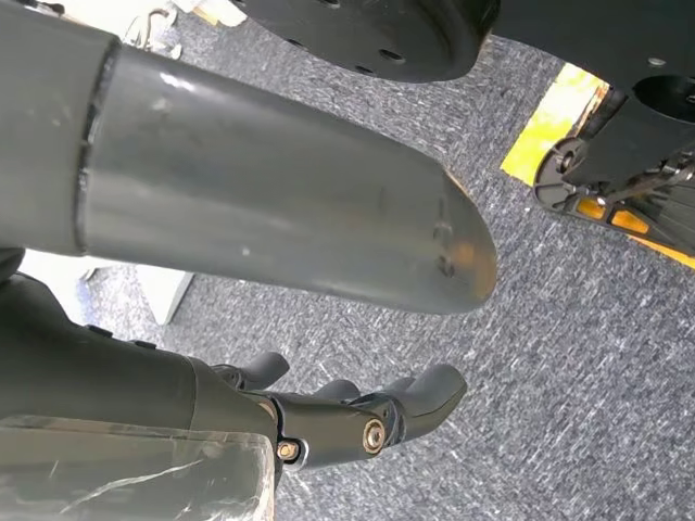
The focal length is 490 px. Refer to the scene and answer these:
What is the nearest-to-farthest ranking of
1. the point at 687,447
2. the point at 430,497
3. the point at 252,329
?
the point at 687,447, the point at 430,497, the point at 252,329

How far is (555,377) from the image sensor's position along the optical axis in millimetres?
722

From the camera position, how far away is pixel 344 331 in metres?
1.069

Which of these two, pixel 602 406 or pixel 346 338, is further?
pixel 346 338

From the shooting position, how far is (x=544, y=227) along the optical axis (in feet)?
2.556

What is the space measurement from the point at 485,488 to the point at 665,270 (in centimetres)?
42.0

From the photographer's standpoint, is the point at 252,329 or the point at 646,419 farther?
the point at 252,329

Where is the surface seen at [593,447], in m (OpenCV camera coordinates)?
(0.335, 0.255, 0.665)

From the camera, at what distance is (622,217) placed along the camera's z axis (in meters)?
0.674

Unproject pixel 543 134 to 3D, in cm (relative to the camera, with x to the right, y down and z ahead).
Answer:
(33.0, -21.3, 82.2)

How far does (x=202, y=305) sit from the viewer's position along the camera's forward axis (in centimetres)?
156.3

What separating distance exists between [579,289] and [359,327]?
459 millimetres

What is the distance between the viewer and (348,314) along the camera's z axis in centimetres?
107.1

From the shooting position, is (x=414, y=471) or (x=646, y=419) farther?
(x=414, y=471)

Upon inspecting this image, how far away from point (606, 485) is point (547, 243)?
1.145 ft

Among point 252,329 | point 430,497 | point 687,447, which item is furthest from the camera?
point 252,329

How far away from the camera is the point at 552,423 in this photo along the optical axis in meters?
0.713

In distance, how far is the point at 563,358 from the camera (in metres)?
0.718

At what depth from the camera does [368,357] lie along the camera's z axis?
39.56 inches

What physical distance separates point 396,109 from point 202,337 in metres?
0.929

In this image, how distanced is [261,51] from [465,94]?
2.264 feet

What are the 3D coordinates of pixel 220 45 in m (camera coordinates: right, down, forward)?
(-0.396, -0.674, 1.503)

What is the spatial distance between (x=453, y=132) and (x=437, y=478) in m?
0.634
